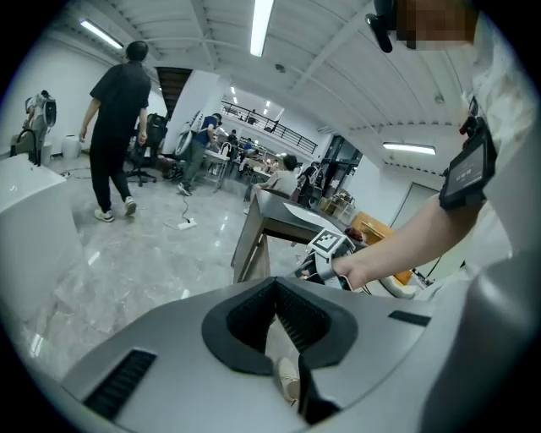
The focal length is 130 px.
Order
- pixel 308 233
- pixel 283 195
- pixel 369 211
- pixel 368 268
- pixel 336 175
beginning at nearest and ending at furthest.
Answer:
pixel 368 268 < pixel 308 233 < pixel 283 195 < pixel 369 211 < pixel 336 175

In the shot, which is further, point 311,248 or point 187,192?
point 187,192

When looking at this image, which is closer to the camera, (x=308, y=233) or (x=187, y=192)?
(x=308, y=233)

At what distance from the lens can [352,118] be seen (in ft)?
7.679

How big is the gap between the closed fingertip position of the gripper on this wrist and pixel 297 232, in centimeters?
48.5

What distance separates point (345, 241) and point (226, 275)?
1037 millimetres

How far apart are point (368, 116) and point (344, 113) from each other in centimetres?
60.7

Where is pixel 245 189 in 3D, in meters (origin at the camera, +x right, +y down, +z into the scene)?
(-0.689, -0.637, 3.157)

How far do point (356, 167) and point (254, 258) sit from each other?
20.892 ft

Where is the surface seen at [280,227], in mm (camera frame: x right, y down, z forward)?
(32, 56, 554)

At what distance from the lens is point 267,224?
535 millimetres

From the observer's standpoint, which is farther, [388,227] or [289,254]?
[388,227]

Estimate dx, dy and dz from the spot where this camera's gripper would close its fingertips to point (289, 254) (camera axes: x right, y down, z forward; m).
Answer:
(0.217, 0.488, 1.568)

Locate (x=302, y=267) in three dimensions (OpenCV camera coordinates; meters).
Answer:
(0.065, 0.117, 0.269)

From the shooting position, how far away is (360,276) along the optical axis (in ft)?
0.654

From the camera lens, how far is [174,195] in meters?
1.767

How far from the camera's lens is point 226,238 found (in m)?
1.460

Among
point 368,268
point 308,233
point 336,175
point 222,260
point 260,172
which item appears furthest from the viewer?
point 336,175

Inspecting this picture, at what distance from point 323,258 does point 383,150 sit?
443.2 centimetres

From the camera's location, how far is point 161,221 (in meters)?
1.165

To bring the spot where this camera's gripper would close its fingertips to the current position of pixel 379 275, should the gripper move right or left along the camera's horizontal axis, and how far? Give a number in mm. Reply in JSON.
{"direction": "right", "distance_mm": 189}

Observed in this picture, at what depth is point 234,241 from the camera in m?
1.475

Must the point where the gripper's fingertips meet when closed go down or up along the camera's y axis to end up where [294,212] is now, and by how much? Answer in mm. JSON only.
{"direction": "up", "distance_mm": 67}

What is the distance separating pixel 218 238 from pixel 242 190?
6.378 feet

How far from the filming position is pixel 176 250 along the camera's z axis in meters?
0.964

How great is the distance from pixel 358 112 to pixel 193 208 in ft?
12.075

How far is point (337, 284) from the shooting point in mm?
207
